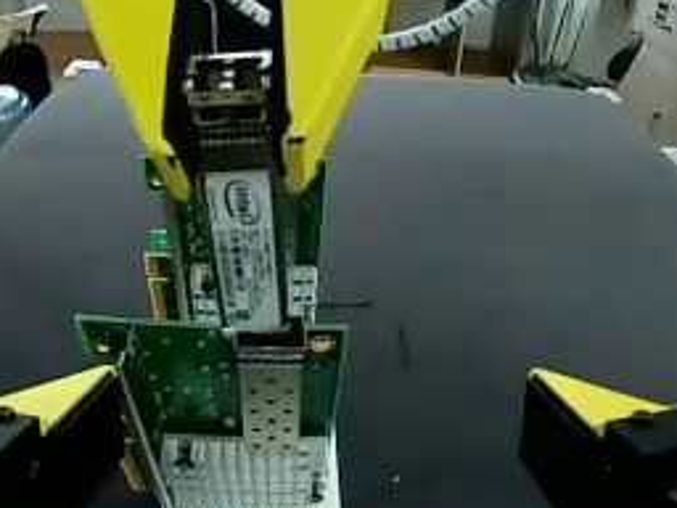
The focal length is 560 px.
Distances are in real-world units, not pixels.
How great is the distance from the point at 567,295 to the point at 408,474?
0.592ft

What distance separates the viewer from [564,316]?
1.144ft

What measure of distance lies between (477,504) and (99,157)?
0.403 meters

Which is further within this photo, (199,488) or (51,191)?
(51,191)

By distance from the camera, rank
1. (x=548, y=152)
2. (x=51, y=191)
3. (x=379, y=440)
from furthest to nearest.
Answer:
(x=548, y=152), (x=51, y=191), (x=379, y=440)

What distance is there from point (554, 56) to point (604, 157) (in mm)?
2153

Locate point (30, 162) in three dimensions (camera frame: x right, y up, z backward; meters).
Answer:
(-0.274, 0.074, -0.436)

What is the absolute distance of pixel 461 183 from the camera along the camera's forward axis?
0.463 metres

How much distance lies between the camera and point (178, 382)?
0.139 m

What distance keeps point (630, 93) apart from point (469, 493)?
2.016 metres

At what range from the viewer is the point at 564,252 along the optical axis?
400 millimetres

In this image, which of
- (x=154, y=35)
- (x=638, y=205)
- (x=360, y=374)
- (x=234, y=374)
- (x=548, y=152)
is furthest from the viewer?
(x=548, y=152)

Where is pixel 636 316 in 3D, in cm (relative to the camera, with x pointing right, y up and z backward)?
(20.8, -5.0, -35.1)

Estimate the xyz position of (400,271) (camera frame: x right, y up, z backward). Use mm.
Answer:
(42, -12, -375)

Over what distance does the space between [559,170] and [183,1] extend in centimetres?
45.1

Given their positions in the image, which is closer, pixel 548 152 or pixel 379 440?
pixel 379 440

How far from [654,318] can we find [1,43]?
84.02 inches

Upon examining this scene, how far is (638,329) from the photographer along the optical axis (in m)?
0.341

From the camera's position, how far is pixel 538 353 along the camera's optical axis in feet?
1.062

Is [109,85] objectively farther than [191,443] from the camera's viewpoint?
Yes

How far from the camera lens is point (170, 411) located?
0.481ft

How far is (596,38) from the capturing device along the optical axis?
206.0 cm

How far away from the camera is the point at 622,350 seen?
32.5 cm
